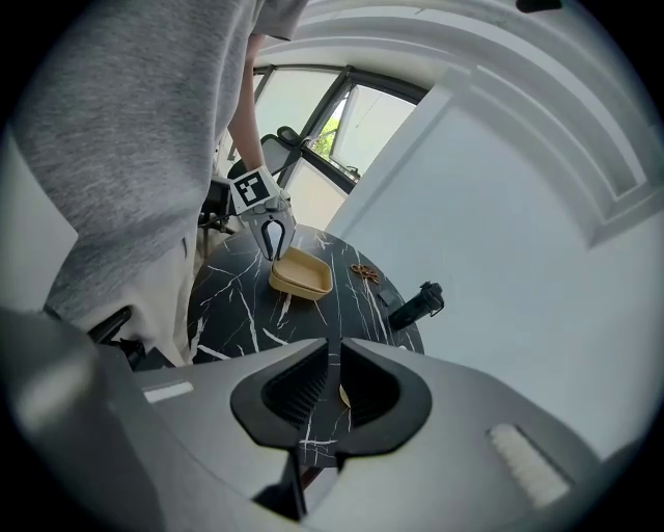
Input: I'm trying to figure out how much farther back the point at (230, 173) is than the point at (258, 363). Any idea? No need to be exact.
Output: about 41 inches
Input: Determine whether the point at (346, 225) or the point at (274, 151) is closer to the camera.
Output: the point at (346, 225)
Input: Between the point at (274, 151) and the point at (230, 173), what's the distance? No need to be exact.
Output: about 17 inches
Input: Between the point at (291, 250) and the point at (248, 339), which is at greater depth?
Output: the point at (291, 250)
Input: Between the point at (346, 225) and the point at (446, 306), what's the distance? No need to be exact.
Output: about 26 inches
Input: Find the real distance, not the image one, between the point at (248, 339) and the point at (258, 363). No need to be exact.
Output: about 10 inches
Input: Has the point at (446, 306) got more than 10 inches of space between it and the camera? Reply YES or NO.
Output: YES
